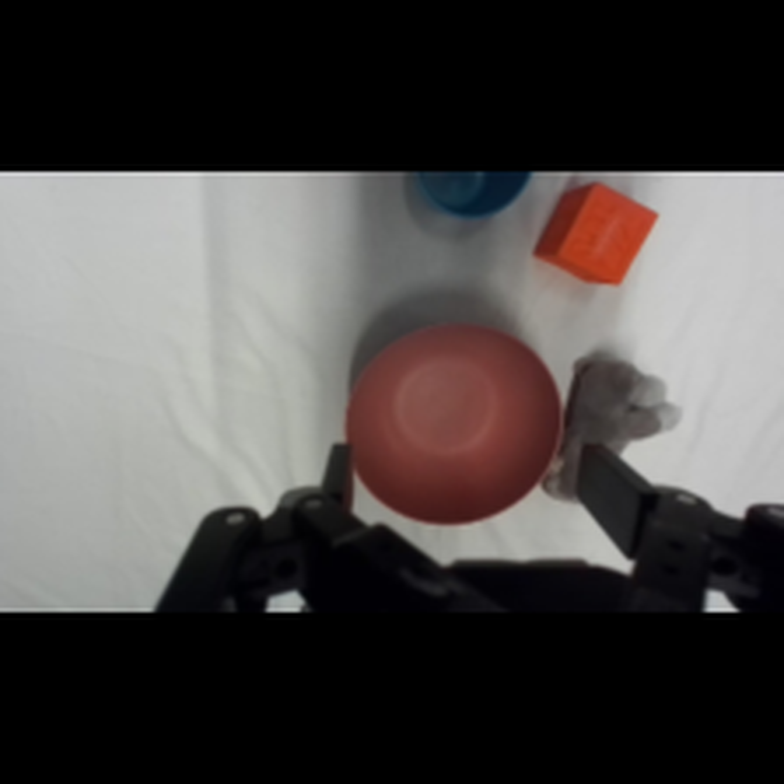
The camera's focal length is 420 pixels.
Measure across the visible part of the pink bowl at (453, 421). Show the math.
True size ≈ 17.6 cm
Edge pixels: (348, 423), (561, 423)
Apparent size = 561 - 348 = 213 px
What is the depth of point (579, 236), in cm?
31.1
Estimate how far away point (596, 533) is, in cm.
45.0
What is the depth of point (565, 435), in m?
0.384
